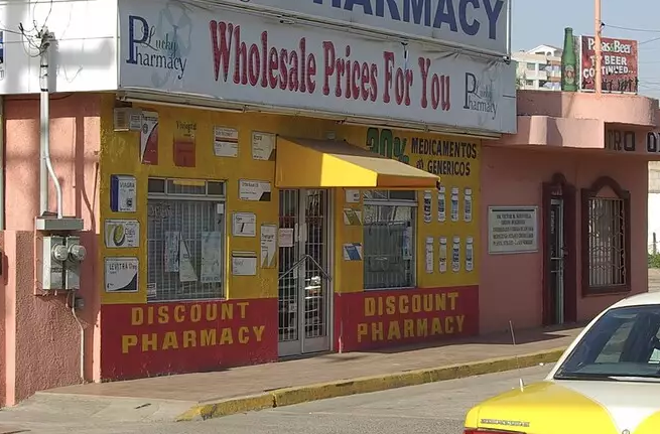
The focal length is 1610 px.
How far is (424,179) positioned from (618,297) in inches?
402

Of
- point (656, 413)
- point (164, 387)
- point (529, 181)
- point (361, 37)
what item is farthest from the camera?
point (529, 181)

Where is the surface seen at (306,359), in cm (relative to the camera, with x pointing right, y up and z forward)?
(-31, -194, 2186)

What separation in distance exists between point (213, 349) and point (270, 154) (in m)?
2.79

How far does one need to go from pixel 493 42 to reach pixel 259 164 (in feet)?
21.1

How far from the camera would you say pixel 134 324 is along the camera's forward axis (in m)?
19.0

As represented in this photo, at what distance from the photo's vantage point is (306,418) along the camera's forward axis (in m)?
16.4

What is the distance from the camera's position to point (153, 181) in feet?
63.3

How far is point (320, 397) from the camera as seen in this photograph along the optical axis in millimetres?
18473

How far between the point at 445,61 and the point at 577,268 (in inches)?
261

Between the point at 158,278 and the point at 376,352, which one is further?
the point at 376,352

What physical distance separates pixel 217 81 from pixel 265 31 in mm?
1373

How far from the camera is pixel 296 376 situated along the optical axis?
19.5 meters

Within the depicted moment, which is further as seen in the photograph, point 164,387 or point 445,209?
point 445,209

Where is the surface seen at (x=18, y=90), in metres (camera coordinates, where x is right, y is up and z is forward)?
(-3.55, 1.45, 18.38)

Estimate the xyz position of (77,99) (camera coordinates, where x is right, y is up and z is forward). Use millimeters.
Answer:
(-2893, 1349, 18440)

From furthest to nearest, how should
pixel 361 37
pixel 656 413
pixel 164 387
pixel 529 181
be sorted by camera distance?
pixel 529 181, pixel 361 37, pixel 164 387, pixel 656 413

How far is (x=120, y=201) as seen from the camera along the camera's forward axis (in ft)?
61.4

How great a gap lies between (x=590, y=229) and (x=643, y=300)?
21642 millimetres

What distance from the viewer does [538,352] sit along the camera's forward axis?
910 inches

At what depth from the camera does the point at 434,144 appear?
83.1 ft

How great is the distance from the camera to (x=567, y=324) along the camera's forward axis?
28978mm

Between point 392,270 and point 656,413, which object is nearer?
point 656,413
